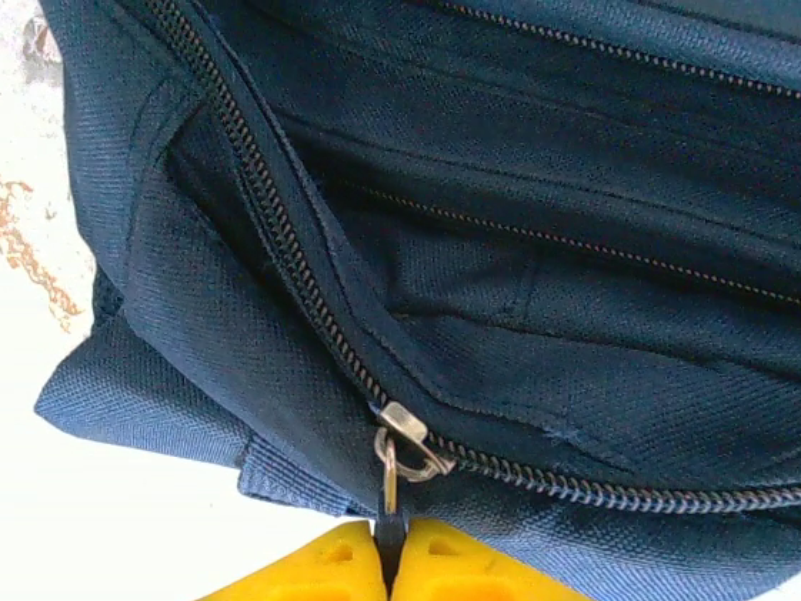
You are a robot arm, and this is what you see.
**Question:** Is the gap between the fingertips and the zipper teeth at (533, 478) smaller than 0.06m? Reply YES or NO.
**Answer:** YES.

